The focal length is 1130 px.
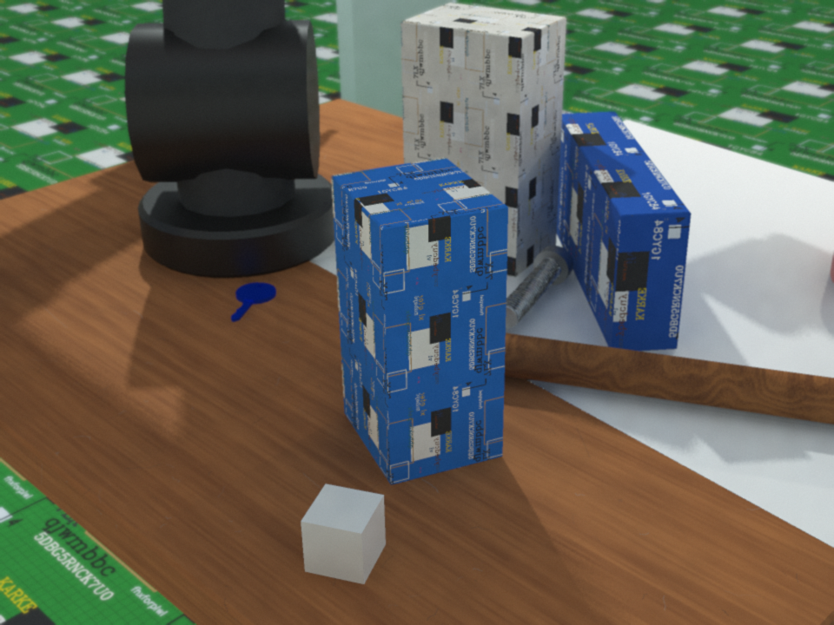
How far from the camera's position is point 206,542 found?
1.734ft

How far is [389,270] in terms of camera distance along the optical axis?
0.510 m

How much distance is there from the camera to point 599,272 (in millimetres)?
698

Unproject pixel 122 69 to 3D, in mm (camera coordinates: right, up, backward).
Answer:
(-1011, 838, -3872)

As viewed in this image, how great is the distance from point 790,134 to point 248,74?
106.76 inches

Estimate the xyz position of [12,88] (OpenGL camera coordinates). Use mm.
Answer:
(-1326, 736, -3692)

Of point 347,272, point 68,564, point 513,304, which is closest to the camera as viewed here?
point 347,272

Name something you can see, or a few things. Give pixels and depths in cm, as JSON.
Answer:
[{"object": "bolt", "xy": [538, 282], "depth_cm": 72.2}]

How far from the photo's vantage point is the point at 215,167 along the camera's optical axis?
765 millimetres

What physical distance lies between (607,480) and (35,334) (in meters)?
0.373

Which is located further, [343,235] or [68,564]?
[68,564]

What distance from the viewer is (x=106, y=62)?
3.944 m

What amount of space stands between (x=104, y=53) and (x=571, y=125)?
3.598m

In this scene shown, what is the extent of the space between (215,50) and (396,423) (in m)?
0.321

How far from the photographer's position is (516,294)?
70.5cm

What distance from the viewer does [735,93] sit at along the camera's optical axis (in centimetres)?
351.3

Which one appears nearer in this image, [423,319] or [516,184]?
[423,319]

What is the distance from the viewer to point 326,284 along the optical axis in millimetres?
767
